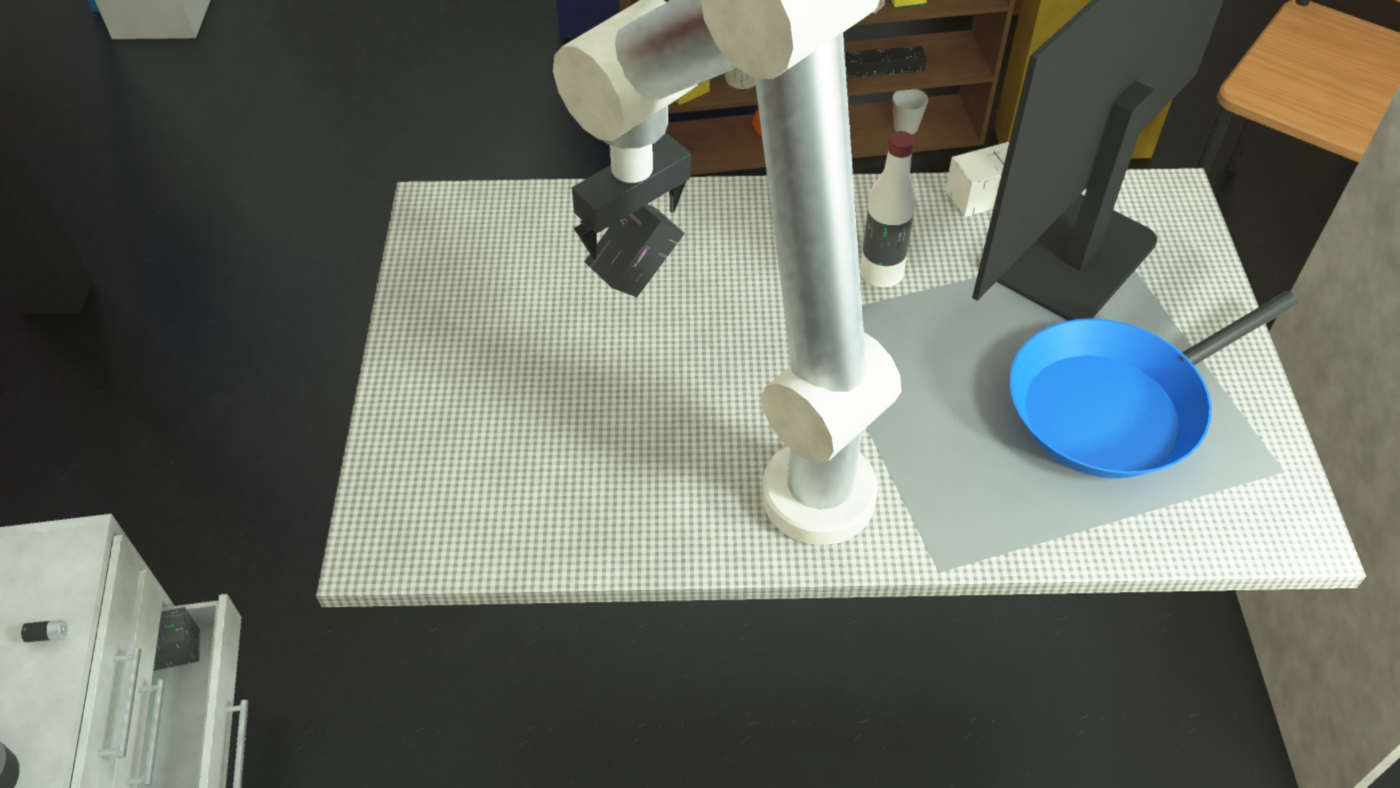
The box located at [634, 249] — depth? 141 cm
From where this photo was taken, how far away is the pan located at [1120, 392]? 157 cm
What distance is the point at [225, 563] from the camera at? 235 cm
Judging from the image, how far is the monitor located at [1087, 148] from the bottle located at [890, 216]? 25 cm
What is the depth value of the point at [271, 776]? 209 cm
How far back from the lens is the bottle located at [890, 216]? 159 cm
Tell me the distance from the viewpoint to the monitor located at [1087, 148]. 151 cm
